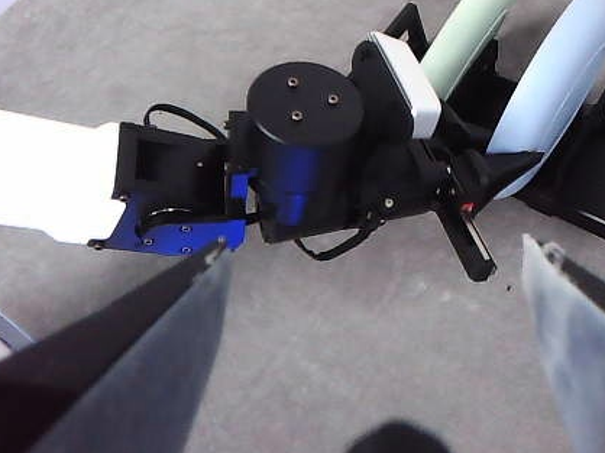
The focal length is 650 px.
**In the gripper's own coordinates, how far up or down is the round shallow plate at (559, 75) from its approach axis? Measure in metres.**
down 0.043 metres

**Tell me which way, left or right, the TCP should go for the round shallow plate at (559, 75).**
right

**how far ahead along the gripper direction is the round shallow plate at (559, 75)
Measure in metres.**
0.278 metres

